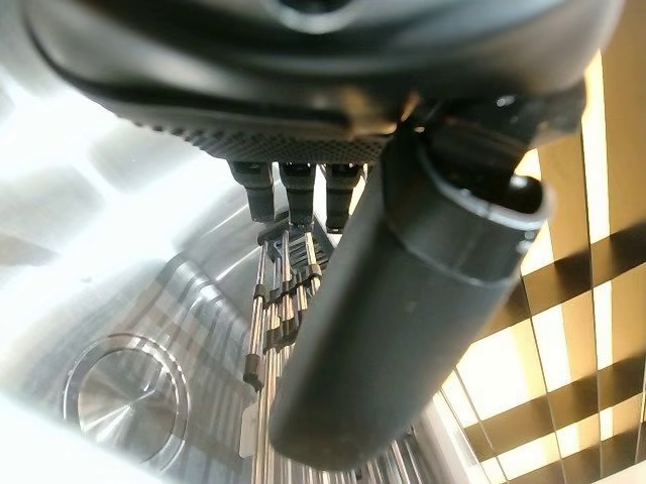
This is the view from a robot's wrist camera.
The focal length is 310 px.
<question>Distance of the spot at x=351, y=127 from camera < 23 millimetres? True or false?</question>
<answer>False</answer>
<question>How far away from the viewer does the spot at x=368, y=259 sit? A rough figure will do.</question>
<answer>About 57 millimetres</answer>
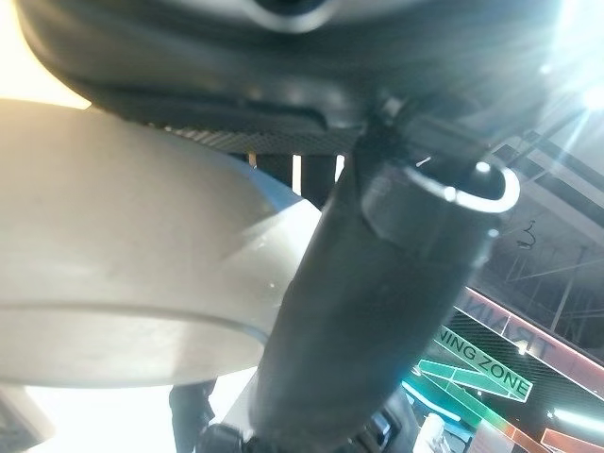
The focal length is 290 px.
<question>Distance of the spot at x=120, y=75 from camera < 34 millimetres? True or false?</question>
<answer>False</answer>
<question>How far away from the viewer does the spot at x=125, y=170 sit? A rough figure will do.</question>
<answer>About 65 millimetres</answer>
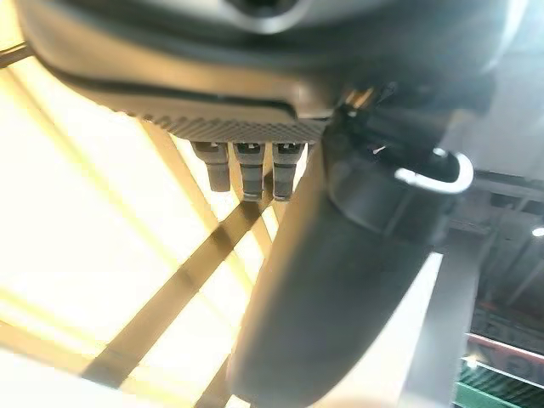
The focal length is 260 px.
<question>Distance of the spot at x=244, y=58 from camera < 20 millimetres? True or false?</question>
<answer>False</answer>
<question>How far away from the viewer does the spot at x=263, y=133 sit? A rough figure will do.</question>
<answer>About 72 millimetres</answer>
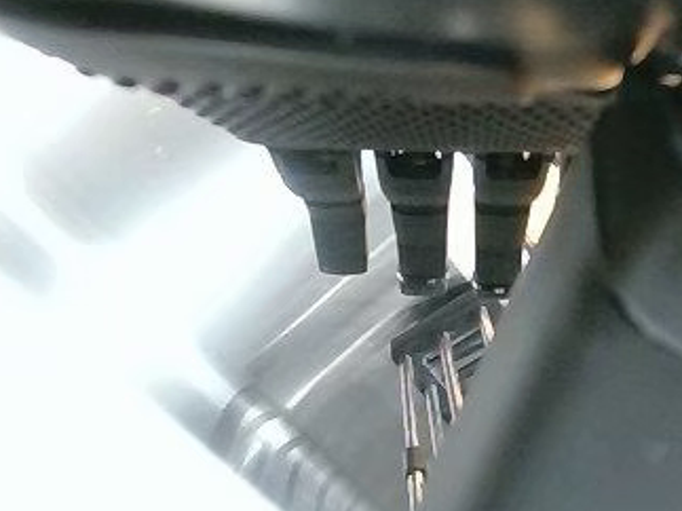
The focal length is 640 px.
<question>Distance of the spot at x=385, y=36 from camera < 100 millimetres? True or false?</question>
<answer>True</answer>
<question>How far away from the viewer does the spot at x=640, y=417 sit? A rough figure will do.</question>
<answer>About 55 millimetres</answer>
